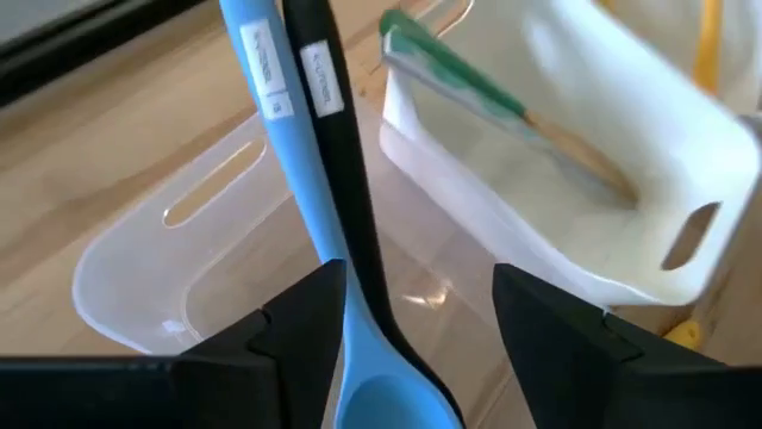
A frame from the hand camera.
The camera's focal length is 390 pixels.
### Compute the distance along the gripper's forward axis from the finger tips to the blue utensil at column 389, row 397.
Something like 0.03 meters.

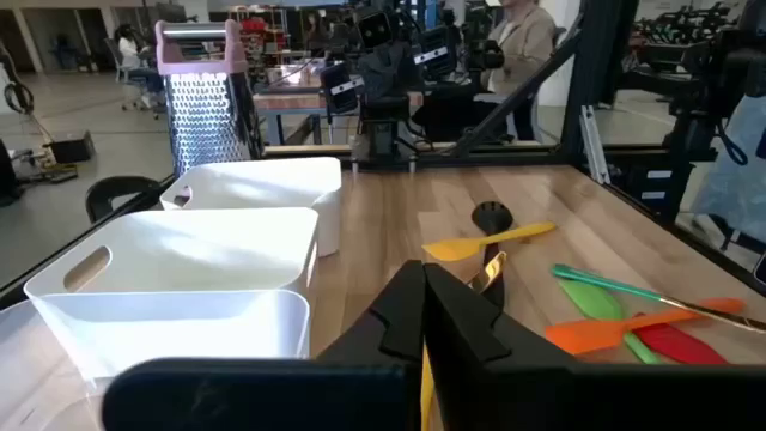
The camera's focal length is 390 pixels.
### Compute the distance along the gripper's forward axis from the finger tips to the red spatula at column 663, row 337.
Something like 0.16 meters.

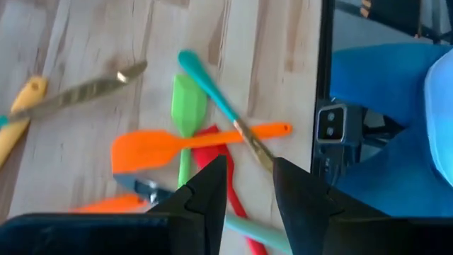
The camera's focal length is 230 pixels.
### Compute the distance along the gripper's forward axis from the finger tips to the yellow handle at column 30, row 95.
Something like 0.12 meters.

